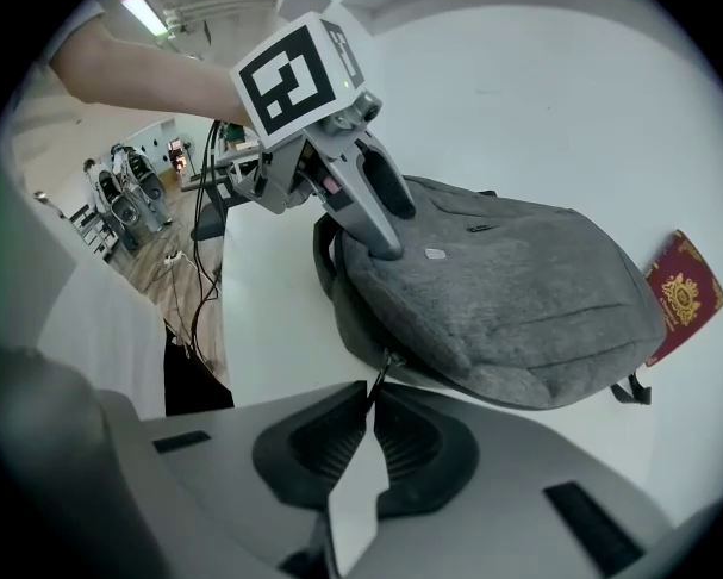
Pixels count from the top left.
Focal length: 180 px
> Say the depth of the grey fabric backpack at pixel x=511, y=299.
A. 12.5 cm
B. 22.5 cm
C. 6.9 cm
A
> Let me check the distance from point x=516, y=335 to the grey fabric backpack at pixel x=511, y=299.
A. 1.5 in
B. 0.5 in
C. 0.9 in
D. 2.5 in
A
